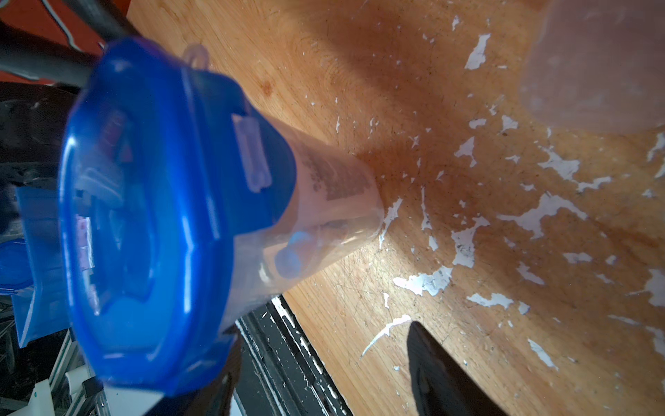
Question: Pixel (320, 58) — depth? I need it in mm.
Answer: 199 mm

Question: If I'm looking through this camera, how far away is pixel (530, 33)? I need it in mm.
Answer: 130 mm

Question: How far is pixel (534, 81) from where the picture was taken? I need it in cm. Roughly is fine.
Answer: 13 cm

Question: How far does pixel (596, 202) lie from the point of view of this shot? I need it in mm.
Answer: 118 mm

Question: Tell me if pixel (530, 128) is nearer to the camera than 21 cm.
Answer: Yes

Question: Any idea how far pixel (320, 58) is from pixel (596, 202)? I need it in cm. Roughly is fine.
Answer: 20 cm

